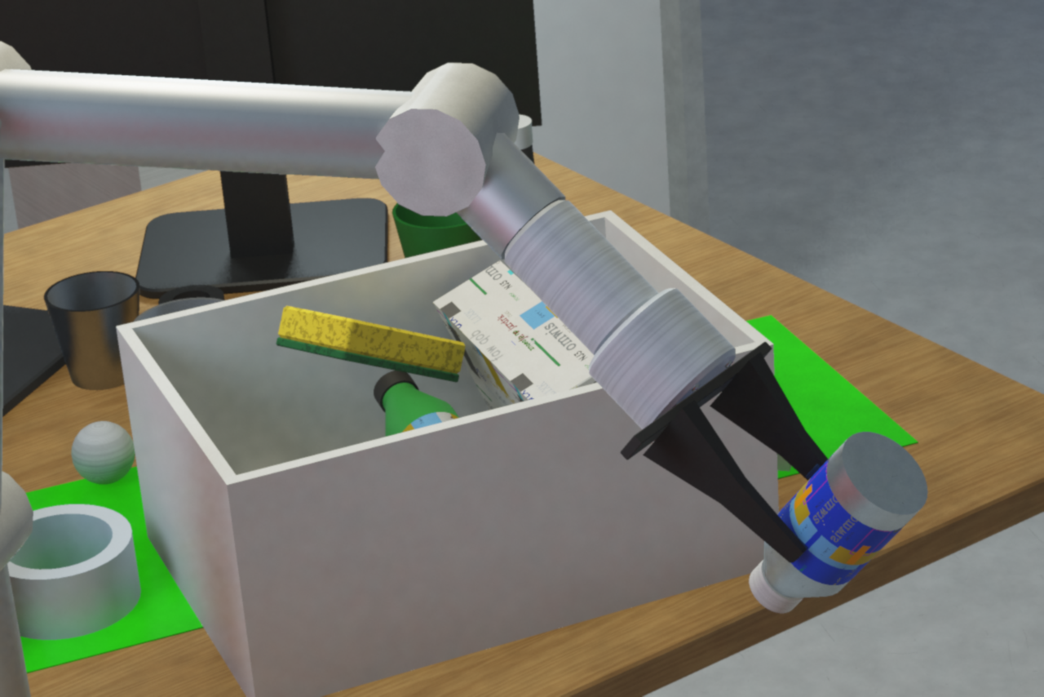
Is the gap between the camera and the sponge at (370, 344) smaller than 0.9 metres? True or false?
False.
what depth is the cup at (93, 324) at
Use meters.
2.17 metres.
Checking: how far is the cup at (93, 324) from the spot at (341, 407)? Use meters.
0.28 metres.
Figure out whether the bottle at (842, 520) or the spot at (218, 598) is nearer the camera.
The bottle at (842, 520).
does the spot at (700, 585) sit closer to the lens than the spot at (46, 385) does
True or false?
True.
Range to the ball at (103, 452)? Use meters.
2.03 metres.
Roughly how far is the sponge at (370, 344) from the bottle at (842, 520) in the actual scene? Use meters.
0.51 metres.
Need depth of the spot at (597, 222) from the camera. Use meters.
2.02 metres.
